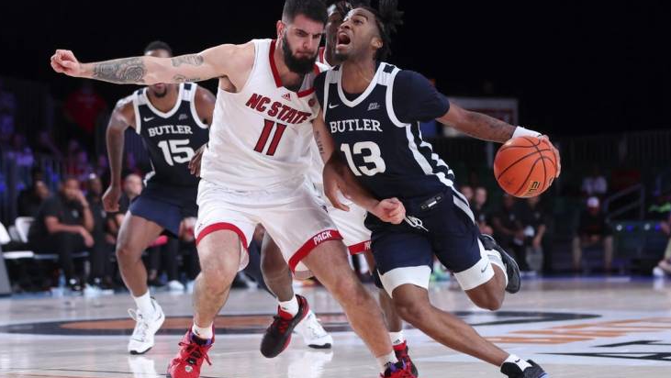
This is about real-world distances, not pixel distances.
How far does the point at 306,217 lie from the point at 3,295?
356 inches

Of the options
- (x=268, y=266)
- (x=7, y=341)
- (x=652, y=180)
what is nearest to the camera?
(x=268, y=266)

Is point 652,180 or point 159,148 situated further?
point 652,180

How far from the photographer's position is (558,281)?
16491mm

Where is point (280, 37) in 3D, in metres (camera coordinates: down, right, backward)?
(-0.74, -0.27, -5.19)

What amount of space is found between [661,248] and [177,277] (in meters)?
8.71

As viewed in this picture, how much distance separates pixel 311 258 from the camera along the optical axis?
201 inches

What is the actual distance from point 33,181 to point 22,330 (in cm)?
711

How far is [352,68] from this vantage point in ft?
16.3

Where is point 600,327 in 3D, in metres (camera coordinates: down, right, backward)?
(1.04, 1.99, -8.00)

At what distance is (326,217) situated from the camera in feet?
17.4

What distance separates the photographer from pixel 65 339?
7690 mm

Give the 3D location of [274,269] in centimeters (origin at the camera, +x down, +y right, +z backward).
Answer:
(48, -36, -628)

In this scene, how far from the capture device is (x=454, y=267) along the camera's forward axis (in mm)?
5050

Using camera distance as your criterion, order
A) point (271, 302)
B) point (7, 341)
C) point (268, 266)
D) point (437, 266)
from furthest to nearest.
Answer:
1. point (437, 266)
2. point (271, 302)
3. point (7, 341)
4. point (268, 266)

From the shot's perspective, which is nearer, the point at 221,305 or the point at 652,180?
the point at 221,305

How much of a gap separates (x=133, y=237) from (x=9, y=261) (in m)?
8.29

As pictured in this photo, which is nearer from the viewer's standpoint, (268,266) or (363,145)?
(363,145)

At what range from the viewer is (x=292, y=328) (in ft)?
20.1

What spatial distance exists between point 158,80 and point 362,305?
4.61 feet

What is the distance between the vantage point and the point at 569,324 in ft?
27.3

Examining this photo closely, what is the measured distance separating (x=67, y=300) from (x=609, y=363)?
8.65 meters

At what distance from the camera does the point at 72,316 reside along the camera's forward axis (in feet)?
33.6
